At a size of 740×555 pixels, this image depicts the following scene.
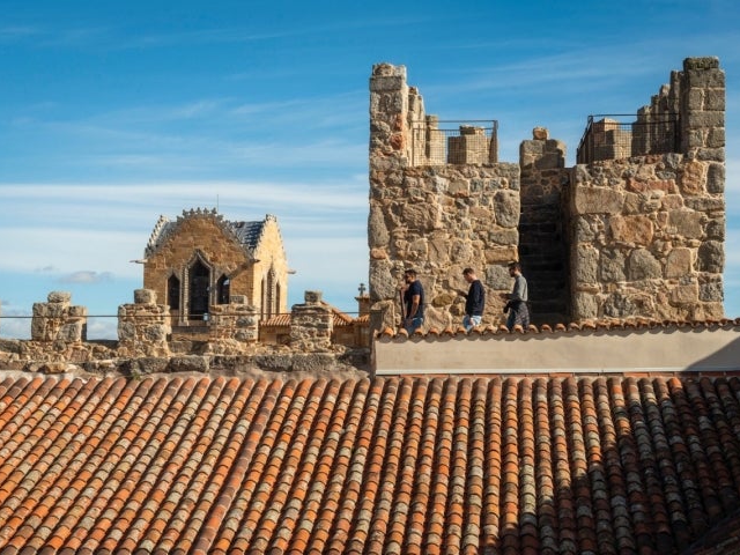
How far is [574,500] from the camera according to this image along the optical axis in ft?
37.8

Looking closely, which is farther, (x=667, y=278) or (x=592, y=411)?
(x=667, y=278)

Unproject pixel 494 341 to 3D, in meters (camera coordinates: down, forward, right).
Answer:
(0.65, 14.09, 1.25)

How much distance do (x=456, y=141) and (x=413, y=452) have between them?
538cm

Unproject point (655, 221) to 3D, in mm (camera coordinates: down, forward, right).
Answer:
(-629, 15706, 3196)

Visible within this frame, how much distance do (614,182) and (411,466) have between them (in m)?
5.14

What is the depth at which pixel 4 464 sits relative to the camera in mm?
12717

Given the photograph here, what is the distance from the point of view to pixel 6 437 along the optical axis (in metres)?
13.2

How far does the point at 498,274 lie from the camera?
52.6ft

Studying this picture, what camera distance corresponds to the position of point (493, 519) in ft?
36.8

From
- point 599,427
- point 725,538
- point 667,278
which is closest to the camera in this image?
point 725,538

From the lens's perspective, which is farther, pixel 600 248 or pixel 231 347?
pixel 231 347

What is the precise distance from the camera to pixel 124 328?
18.7 meters

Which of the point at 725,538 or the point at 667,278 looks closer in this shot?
the point at 725,538

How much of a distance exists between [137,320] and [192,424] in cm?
581

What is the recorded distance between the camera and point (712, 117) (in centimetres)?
1572

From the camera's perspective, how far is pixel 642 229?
15706mm

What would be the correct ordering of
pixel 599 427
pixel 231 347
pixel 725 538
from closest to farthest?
pixel 725 538 < pixel 599 427 < pixel 231 347

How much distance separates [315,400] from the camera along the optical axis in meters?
13.5

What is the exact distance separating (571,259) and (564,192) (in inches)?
41.5

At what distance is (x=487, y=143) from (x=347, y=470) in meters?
5.76

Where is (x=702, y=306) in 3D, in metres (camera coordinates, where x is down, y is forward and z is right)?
(0.33, 15.66, 3.72)

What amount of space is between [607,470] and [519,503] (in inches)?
37.4
